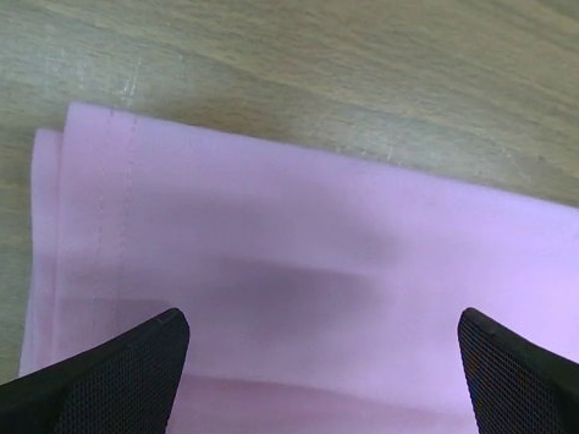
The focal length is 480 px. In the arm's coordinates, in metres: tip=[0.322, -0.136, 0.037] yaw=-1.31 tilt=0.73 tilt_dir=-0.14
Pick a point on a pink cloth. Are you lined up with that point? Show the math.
Pink cloth: at (321, 273)
Spot straight below the gripper: (300, 299)
Gap right in the image ≈ 0.009 m
Gap up in the image ≈ 0.009 m
Image right, in the arm's axes = (cos(yaw), sin(yaw)) = (cos(-1.31), sin(-1.31)) = (0.258, -0.966)
Image up, in the arm's axes = (-sin(yaw), cos(yaw)) = (0.966, 0.258)
Move = gap right × image right + gap up × image up = 0.009 × (0.258, -0.966) + 0.009 × (0.966, 0.258) = (0.011, -0.006) m
New position = tip + move = (0.322, -0.136) + (0.011, -0.006) = (0.333, -0.142) m
Distance to move = √(0.011² + (-0.006)²) = 0.013 m
Lined up (within 0.02 m)? 0.013 < 0.02, so yes
